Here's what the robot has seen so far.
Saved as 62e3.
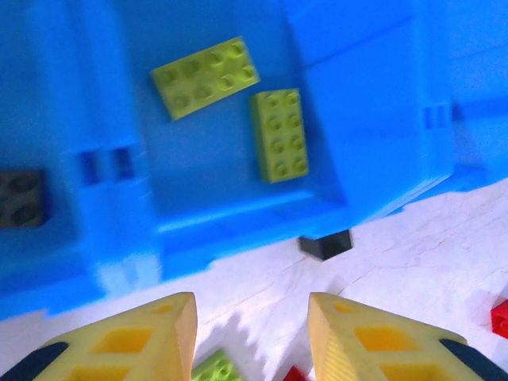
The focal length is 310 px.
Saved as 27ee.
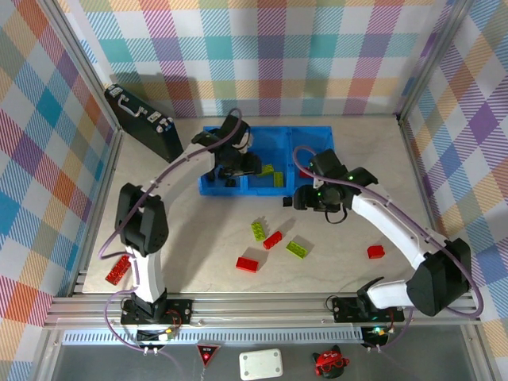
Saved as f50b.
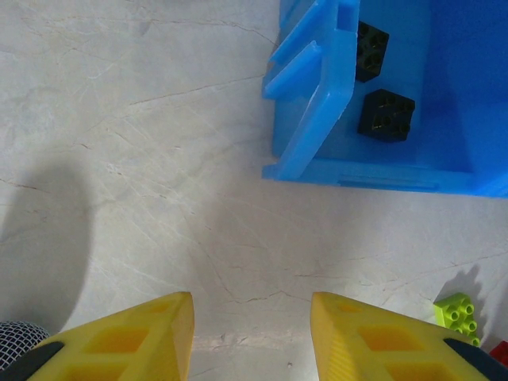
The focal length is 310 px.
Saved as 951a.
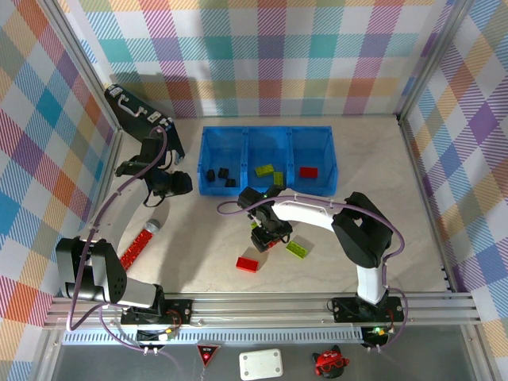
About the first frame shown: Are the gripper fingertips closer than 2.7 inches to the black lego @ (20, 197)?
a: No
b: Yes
a: No
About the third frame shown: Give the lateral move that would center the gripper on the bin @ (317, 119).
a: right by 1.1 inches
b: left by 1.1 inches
a: right by 1.1 inches
